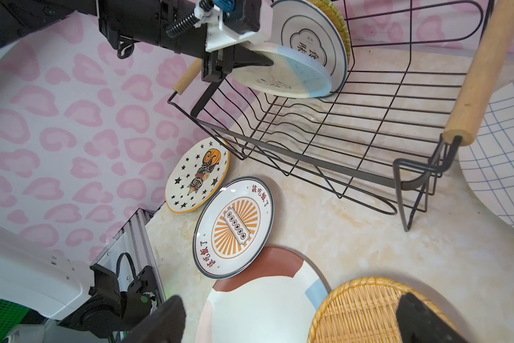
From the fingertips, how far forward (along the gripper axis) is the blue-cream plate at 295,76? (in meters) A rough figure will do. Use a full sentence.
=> The fingertips would draw level with the blue-cream plate at 295,76 after a forward move of 0.34 meters.
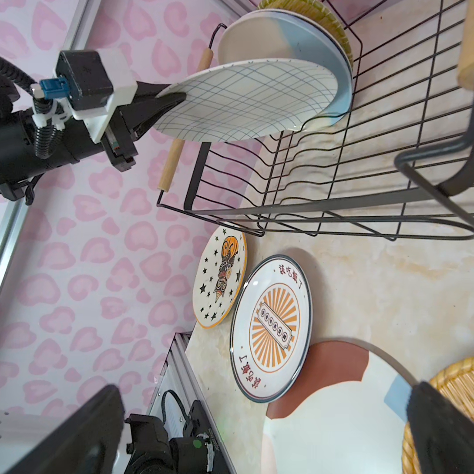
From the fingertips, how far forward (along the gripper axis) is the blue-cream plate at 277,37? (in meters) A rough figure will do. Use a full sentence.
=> The fingertips would draw level with the blue-cream plate at 277,37 after a forward move of 0.38 meters.
